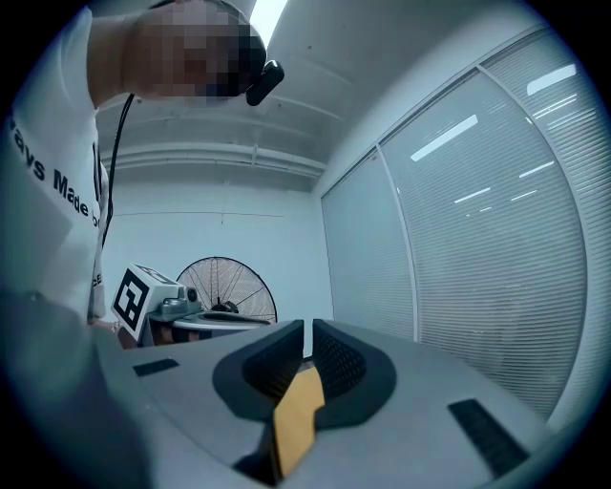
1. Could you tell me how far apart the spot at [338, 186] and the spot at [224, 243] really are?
The Euclidean distance from the spot at [338, 186] to the spot at [224, 243] measures 1.57 m.
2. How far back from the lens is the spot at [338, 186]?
From the viewpoint of this photo, the spot at [338, 186] is 1.70 m away.
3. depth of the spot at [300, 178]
The z-distance from the camera to the spot at [300, 178] is 2.31 m.
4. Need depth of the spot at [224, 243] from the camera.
The estimated depth of the spot at [224, 243] from the camera is 1.64 m.
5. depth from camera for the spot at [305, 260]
The spot at [305, 260] is at a depth of 1.97 m.
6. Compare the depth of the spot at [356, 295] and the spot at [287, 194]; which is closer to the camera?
For the spot at [356, 295] versus the spot at [287, 194], closer to the camera is the spot at [356, 295].
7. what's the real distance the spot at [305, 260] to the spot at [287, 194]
The spot at [287, 194] lies at a distance from the spot at [305, 260] of about 1.05 m.
